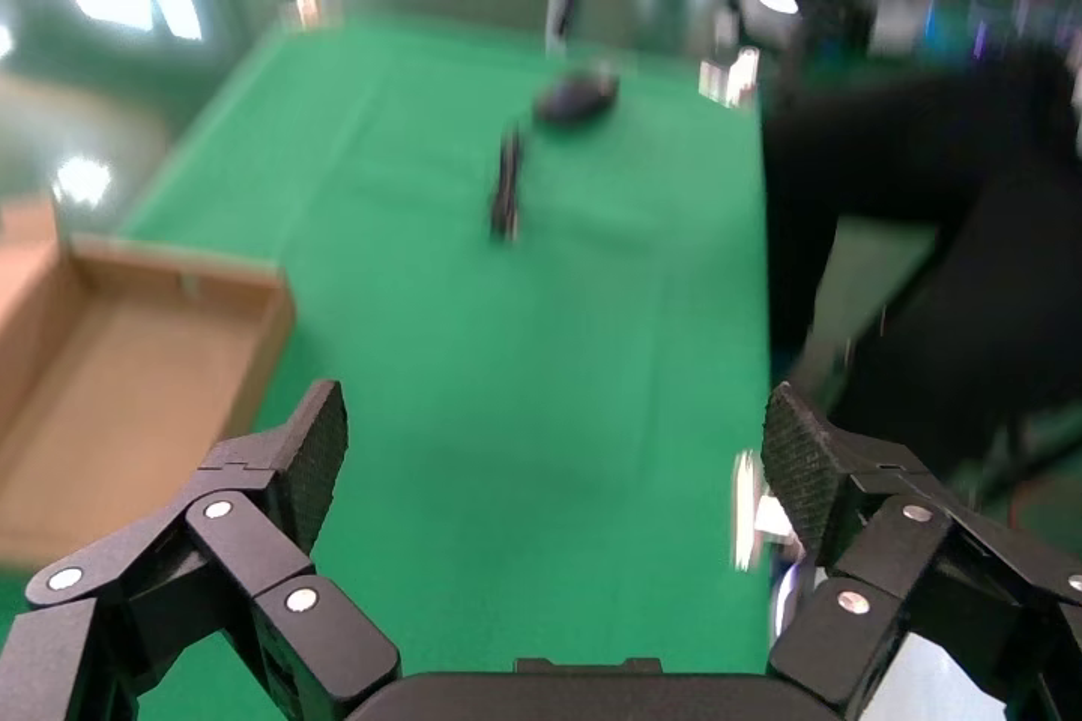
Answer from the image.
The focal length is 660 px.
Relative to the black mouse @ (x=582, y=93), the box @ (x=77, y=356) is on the left in the image.
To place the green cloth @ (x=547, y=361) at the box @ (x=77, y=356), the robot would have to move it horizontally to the left in the image.
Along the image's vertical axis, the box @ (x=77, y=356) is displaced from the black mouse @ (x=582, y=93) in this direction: down.
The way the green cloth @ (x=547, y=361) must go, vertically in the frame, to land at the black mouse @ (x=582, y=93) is up.
